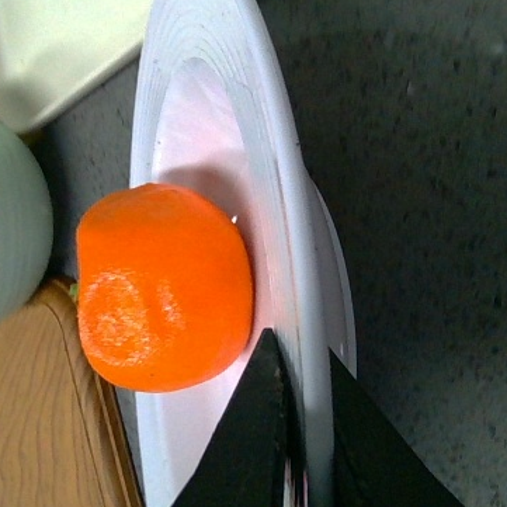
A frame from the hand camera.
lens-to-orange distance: 14.3 cm
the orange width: 4.8 cm
